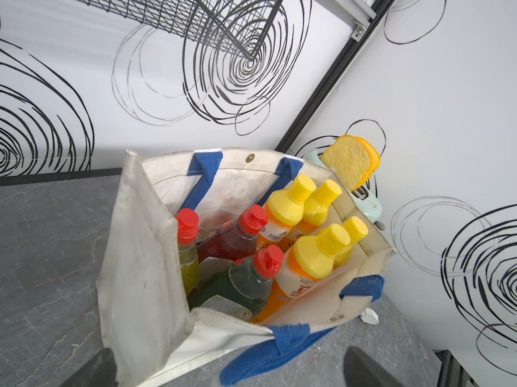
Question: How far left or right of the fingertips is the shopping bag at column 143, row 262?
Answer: left: 7.6 cm

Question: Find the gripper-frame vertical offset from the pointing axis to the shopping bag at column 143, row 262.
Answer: down: 4.2 cm

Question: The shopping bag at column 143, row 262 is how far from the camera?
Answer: roughly 21.6 cm

